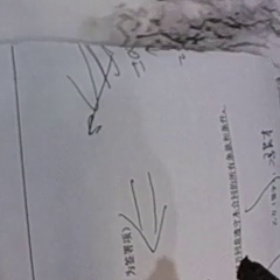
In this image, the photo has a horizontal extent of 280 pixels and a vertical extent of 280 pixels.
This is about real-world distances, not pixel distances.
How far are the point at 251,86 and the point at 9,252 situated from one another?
0.117 meters

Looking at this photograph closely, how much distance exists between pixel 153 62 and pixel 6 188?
0.068m

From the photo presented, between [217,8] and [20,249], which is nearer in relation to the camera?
[20,249]

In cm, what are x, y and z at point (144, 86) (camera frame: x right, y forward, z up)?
(0.1, 13.7, 1.8)

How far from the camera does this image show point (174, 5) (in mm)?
154

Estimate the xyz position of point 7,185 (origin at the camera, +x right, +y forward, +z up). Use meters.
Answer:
(-0.037, 0.109, -0.013)

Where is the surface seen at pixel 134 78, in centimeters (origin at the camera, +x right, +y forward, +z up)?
(-0.2, 13.5, 2.1)

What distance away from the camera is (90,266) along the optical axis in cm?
11.8

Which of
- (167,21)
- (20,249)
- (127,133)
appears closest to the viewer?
(20,249)

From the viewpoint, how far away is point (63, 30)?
127mm

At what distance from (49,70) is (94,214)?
4.7 centimetres

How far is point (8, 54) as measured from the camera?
0.115 metres

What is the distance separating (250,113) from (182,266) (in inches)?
2.70

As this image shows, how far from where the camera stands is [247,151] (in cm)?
15.9

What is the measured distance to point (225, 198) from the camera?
0.148m

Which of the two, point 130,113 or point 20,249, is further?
point 130,113

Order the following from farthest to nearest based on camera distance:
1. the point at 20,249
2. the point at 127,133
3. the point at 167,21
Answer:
the point at 167,21, the point at 127,133, the point at 20,249

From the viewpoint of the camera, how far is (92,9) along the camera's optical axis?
13.4 centimetres

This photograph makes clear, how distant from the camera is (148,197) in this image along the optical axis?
13.1cm

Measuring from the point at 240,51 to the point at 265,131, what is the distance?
0.119 ft

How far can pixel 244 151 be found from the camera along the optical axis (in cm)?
15.7

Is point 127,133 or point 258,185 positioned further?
point 258,185

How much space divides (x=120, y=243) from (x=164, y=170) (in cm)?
2.9
